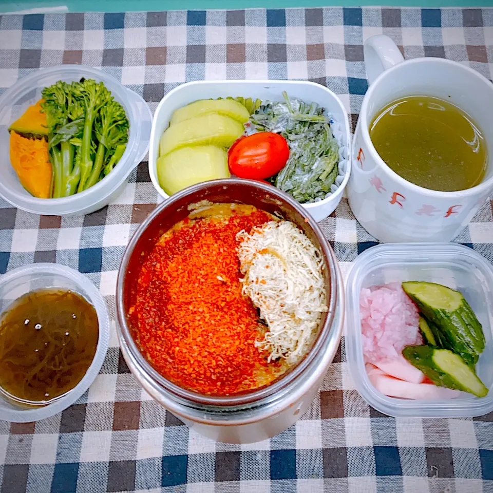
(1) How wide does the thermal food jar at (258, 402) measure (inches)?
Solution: 3.8 in.
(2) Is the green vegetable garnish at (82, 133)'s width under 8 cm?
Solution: Yes.
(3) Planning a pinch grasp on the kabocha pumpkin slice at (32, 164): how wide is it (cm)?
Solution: 1.9 cm.
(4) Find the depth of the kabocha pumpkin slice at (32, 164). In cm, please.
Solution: 37.6 cm.
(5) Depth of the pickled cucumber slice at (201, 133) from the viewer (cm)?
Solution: 36.7 cm.
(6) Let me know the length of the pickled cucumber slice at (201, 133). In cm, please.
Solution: 4.3 cm.
